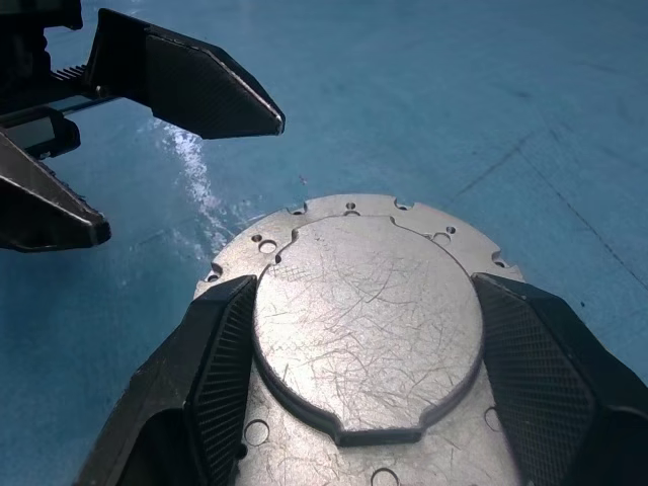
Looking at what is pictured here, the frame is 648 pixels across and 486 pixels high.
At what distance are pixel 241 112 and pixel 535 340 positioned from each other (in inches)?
3.78

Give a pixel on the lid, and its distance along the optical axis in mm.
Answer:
(368, 325), 91 mm

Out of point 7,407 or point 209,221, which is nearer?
point 7,407

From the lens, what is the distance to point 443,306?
9.5cm

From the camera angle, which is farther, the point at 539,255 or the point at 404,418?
the point at 539,255

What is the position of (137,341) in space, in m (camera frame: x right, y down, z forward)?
(-0.065, 0.035, 0.137)

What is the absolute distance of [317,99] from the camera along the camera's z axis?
230 millimetres

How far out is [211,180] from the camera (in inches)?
7.52

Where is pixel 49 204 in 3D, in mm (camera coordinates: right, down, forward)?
(-52, -7, 73)

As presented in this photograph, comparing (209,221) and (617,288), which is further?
(209,221)

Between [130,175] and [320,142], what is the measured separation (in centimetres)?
9.8

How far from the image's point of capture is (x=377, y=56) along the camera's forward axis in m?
0.259

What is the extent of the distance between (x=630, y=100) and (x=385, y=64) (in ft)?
0.460

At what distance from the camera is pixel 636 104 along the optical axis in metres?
0.214

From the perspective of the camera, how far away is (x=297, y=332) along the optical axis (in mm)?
91

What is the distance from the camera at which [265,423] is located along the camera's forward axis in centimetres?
8.3

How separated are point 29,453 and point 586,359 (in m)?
0.144

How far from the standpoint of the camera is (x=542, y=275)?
14.7cm
